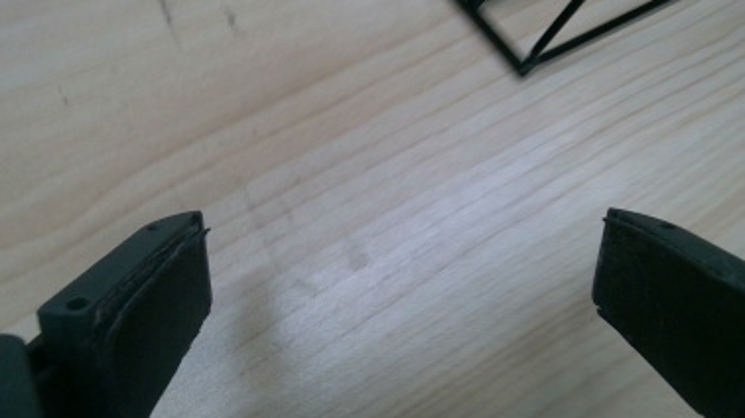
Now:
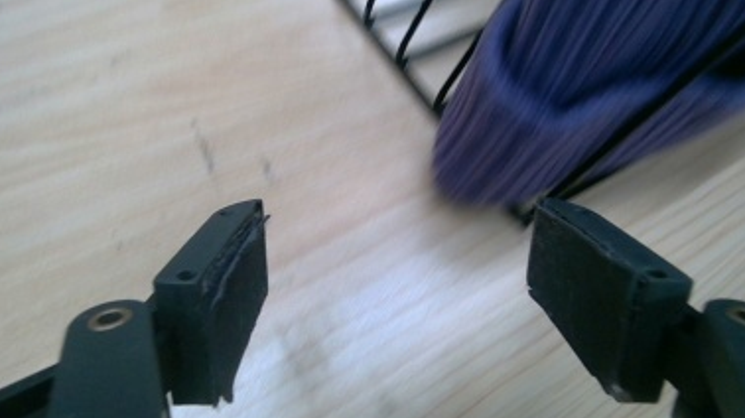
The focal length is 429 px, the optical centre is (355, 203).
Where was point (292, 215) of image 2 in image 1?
[258, 67]
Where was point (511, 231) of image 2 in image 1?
[507, 81]
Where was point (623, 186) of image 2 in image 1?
[641, 34]
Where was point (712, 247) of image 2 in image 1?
[744, 96]
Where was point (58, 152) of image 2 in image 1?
out of view
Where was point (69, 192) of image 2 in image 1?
[12, 47]
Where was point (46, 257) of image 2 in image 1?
out of view
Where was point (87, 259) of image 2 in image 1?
[31, 114]
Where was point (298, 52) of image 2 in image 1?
out of view
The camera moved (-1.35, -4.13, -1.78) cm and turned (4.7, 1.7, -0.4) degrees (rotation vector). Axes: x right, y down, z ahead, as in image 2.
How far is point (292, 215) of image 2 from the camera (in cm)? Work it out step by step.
In image 1: (258, 67)
Lens distortion: small
Corrected for the turn = (258, 67) rotated by (-4.7, -1.7, 0.4) degrees = (248, 103)
Disparity in y = 103 - 215 = -112 px
Pixels from centre = 103 - 203 = -100 px
Depth = (focal length * move down - pixels from centre * move ahead) / disparity = (429 * (-4.13) - (-100) * (-1.78)) / (-112) = (-1771.77 - 178) / (-112) = -1949.77 / (-112) = 17.4 cm
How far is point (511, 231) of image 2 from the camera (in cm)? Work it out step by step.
In image 1: (507, 81)
Lens distortion: small
Corrected for the turn = (507, 81) rotated by (-4.7, -1.7, 0.4) degrees = (491, 120)
Disparity in y = 120 - 231 = -111 px
Pixels from centre = 120 - 203 = -83 px
Depth = (focal length * move down - pixels from centre * move ahead) / disparity = (429 * (-4.13) - (-83) * (-1.78)) / (-111) = (-1771.77 - 147.74) / (-111) = -1919.51 / (-111) = 17.3 cm
